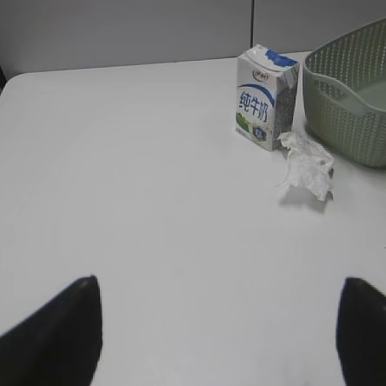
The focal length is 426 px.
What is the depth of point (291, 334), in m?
0.371
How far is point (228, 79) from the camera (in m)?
0.655
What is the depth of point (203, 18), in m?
0.648
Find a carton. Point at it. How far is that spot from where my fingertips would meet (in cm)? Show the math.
Where the fingertips would meet: pixel (216, 306), depth ≈ 12.0 cm
Carton: pixel (265, 98), depth ≈ 49.5 cm
Forward = object depth - fingertip depth = 49.5 - 12.0 = 37.5 cm
Right of the fingertips ≈ 6.3 cm
Down from the fingertips ≈ -14.3 cm
Straight-line distance = √(forward² + right² + down²) = √(37.5² + 6.3² + (-14.3)²) = 40.6 cm
